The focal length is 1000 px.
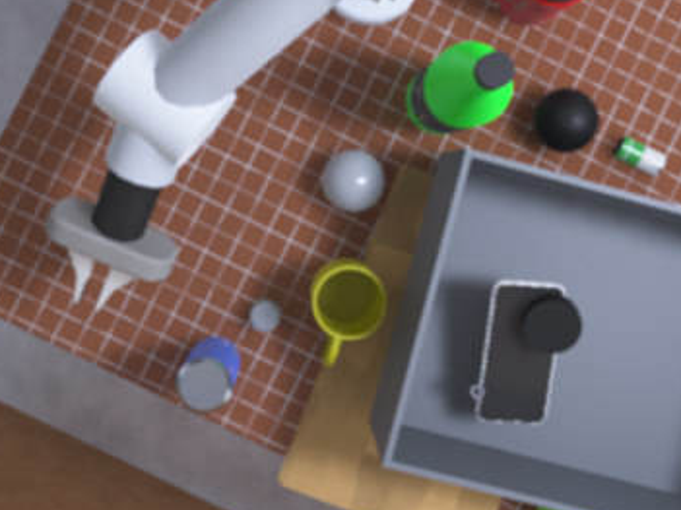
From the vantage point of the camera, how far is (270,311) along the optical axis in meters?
1.06

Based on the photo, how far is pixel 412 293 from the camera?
101.5 cm

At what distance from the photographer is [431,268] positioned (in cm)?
93.2

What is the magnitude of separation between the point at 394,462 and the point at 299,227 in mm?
281

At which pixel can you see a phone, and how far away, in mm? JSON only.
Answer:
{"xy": [515, 357], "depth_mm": 1025}

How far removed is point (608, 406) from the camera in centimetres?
110.3

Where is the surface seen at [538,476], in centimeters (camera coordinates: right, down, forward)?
(19.9, 22.2, 102.3)

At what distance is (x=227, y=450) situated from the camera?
1.91 m

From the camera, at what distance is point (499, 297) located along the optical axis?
1.00 m

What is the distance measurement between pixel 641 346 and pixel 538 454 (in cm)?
16.4

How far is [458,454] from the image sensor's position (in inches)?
40.27

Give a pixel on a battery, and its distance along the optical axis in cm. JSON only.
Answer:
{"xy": [639, 156], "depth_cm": 106.2}

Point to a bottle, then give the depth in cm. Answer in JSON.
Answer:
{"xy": [460, 90], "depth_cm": 84.4}

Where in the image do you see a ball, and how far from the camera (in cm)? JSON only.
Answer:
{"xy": [565, 121], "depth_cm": 101.3}

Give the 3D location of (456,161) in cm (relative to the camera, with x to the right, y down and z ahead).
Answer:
(11.1, -8.9, 94.5)

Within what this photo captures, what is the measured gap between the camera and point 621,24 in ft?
3.53
